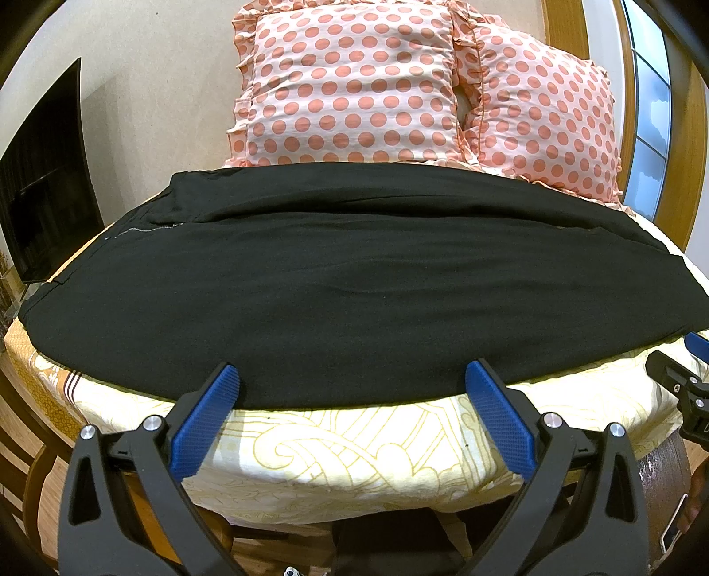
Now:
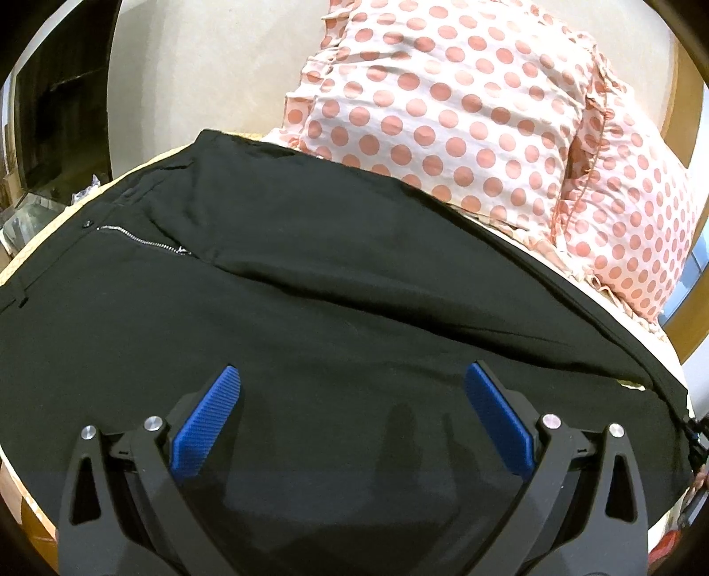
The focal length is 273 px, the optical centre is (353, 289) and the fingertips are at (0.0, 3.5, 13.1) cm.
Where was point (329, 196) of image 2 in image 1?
[264, 179]
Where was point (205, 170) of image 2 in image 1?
[181, 189]
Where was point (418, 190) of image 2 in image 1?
[336, 162]
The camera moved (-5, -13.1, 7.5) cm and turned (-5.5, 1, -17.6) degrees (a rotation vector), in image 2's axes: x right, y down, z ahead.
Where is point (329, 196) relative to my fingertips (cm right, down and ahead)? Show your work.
In image 1: (264, 179)
Lens distortion: too large to triangulate
Depth by eye: about 25.6 cm
Right of the camera: about -2.4 cm
Down from the camera: about -9.1 cm
Offset = (right, down, depth) - fingertips = (-2.4, -9.1, 25.6) - (0.0, 3.5, 13.1) = (-2.4, -12.6, 12.5) cm
Between the fingers? no
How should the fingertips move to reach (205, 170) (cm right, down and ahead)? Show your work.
In image 1: (181, 189)
Lens distortion: too large to triangulate
Depth by eye: about 23.9 cm
Right of the camera: about -15.7 cm
Down from the camera: about -12.6 cm
Offset = (right, down, depth) - fingertips = (-15.7, -12.6, 23.9) - (0.0, 3.5, 13.1) = (-15.7, -16.1, 10.8) cm
Between the fingers? no
